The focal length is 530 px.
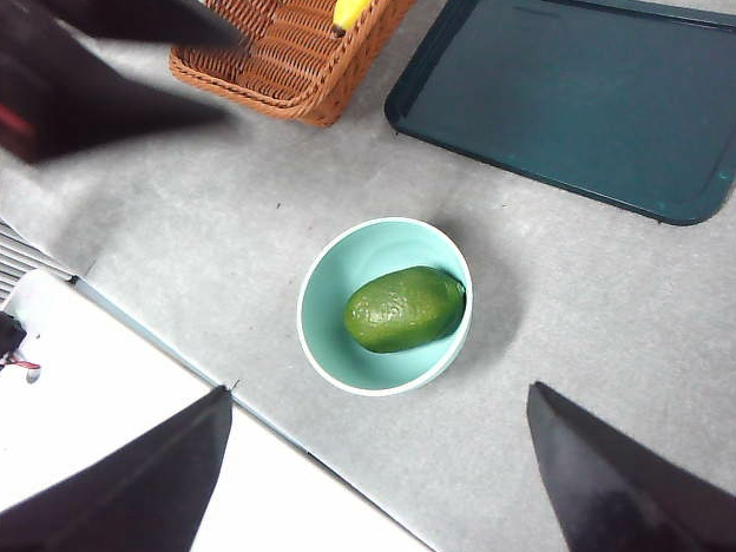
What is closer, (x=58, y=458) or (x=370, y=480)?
(x=370, y=480)

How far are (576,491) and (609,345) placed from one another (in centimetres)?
26.1

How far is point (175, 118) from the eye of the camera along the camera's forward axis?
7.74 inches

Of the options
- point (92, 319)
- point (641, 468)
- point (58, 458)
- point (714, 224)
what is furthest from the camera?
point (92, 319)

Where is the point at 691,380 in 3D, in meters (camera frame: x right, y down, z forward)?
(0.189, 0.061, 0.309)

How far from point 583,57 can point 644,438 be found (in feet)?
0.928

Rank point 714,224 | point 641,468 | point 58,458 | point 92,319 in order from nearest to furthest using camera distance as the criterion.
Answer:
point 641,468 → point 714,224 → point 58,458 → point 92,319

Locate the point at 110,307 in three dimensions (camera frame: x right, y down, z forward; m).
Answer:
(-0.244, 0.030, 0.511)

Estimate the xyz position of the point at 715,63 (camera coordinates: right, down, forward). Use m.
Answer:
(0.243, -0.149, 0.367)

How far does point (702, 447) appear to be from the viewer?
0.970 ft

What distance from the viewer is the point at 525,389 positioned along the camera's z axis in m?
0.343

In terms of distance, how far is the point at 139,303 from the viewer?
0.495 meters

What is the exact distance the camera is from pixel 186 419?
0.104 m

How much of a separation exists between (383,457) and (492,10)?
1.247 ft

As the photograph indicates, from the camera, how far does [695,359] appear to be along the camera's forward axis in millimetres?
312

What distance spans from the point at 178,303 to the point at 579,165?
0.350 metres

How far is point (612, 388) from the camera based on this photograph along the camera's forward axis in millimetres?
323

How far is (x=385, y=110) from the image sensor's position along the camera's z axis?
463 millimetres

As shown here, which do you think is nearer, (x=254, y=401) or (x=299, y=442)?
(x=299, y=442)

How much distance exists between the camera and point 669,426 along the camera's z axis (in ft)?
1.002

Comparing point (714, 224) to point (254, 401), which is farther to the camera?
point (254, 401)

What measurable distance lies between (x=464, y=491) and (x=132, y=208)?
417 mm

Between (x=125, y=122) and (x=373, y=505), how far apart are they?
282 mm
